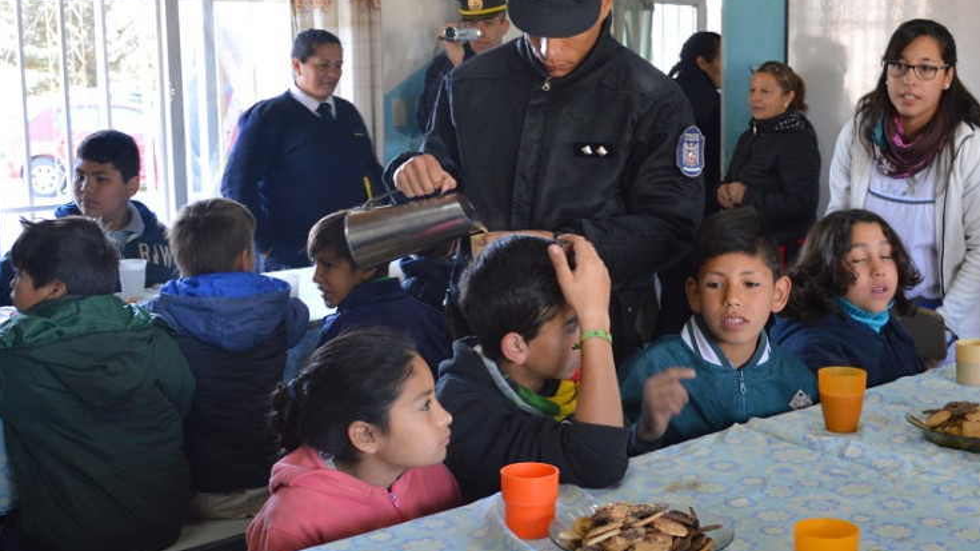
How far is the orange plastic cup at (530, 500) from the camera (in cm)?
157.2
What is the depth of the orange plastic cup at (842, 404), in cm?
203.9
